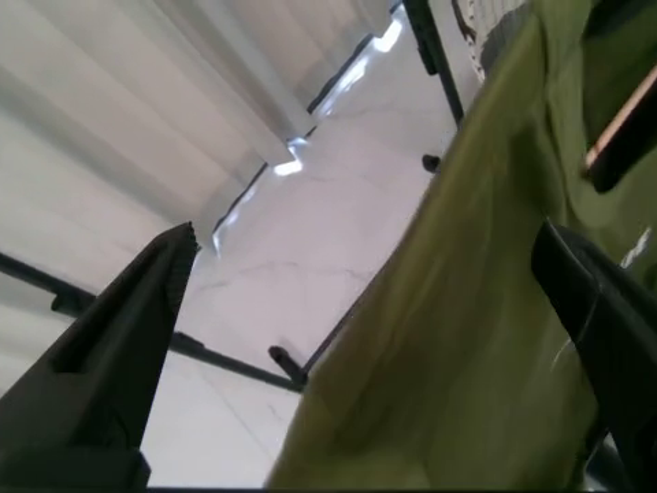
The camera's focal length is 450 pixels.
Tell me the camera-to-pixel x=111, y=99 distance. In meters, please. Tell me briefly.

1.19 m or so.

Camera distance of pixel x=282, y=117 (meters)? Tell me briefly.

Close to 1.54 m.

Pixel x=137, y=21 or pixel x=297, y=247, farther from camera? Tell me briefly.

That's pixel x=297, y=247.

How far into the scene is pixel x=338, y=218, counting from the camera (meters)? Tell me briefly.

1.41 m from the camera.

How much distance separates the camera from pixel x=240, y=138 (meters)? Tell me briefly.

Roughly 1.54 m from the viewpoint.

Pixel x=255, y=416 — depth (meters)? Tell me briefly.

Somewhere near 1.22 m.

